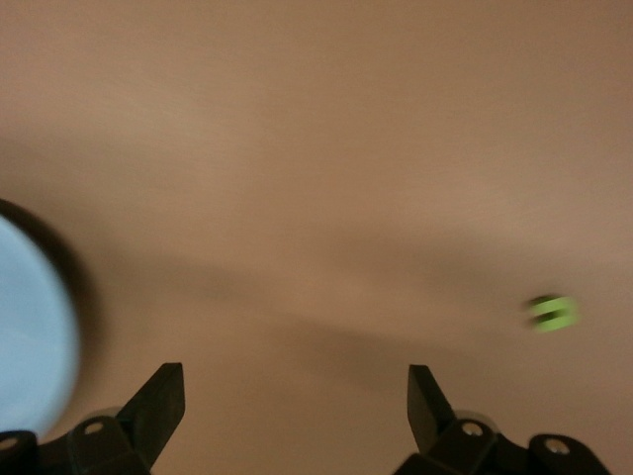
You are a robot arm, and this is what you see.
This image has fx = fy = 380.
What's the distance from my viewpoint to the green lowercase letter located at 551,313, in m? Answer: 0.284
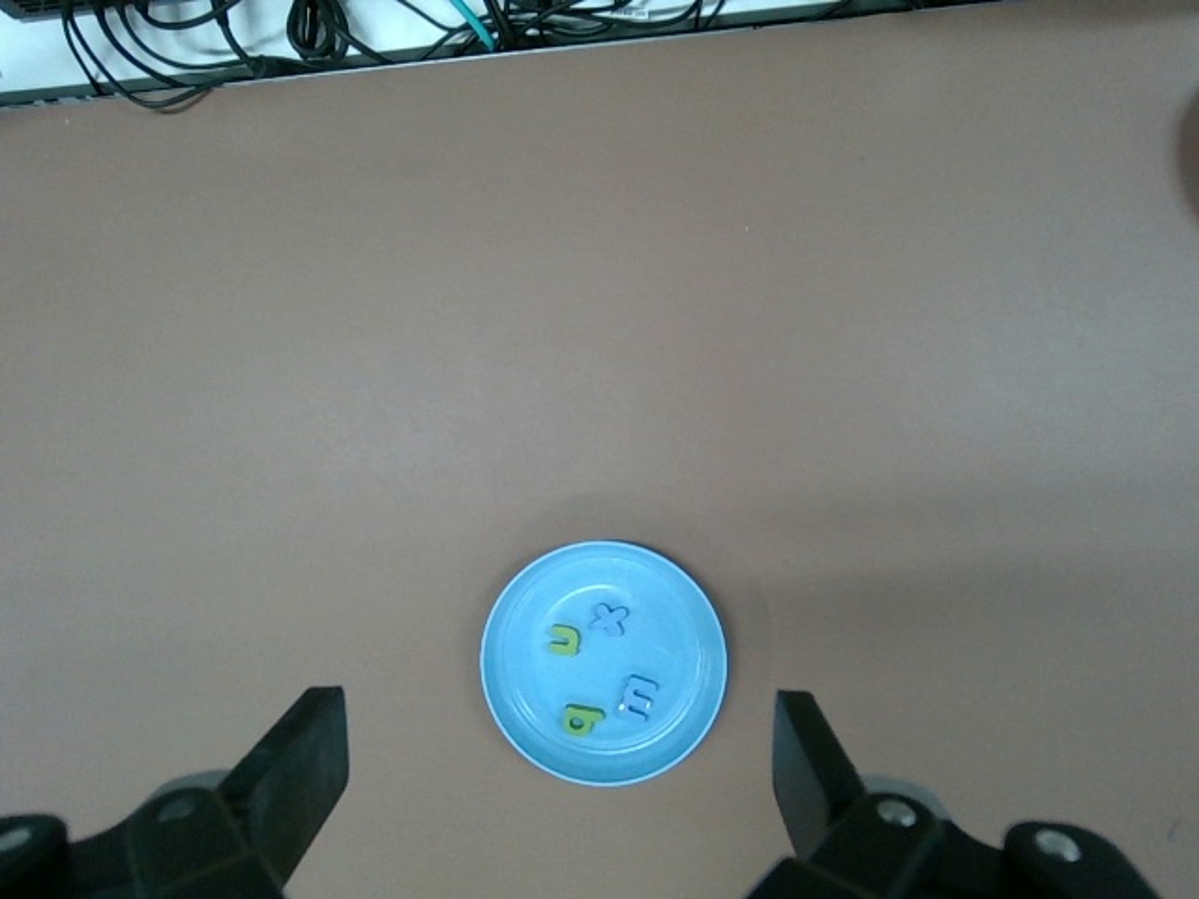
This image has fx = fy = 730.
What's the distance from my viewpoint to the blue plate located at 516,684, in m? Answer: 0.605
